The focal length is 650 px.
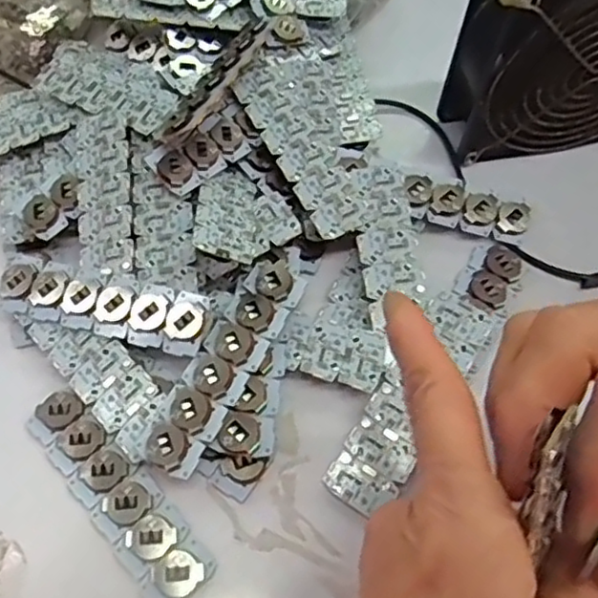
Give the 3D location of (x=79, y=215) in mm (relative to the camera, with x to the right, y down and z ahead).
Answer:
(-114, -43, 325)

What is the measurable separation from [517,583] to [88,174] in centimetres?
26.5

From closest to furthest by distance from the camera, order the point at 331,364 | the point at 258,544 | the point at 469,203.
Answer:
the point at 258,544, the point at 331,364, the point at 469,203

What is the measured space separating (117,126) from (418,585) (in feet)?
0.851

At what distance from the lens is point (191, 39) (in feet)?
1.206

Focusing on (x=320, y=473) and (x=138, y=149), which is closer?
(x=320, y=473)

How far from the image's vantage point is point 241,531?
281mm

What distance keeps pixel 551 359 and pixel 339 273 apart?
16.6 centimetres

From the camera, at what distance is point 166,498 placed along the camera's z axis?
283 mm

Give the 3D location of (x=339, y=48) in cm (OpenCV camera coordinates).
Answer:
(2.5, -15.4, 39.0)

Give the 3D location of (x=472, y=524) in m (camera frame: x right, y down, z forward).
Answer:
(0.042, 0.054, 0.167)

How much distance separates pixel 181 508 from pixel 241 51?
23.4cm

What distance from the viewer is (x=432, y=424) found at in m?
0.189

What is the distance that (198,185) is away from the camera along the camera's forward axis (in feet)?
1.070

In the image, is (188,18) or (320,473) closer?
(320,473)

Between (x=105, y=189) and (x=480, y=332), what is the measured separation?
0.647 ft

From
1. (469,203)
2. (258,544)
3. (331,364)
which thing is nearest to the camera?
(258,544)

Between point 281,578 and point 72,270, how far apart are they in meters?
0.170

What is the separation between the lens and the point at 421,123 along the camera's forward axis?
398 millimetres

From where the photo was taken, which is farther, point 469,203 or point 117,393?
point 469,203

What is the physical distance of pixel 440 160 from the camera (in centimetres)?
37.9

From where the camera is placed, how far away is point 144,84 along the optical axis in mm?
349

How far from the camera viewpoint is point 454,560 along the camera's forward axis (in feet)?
0.538
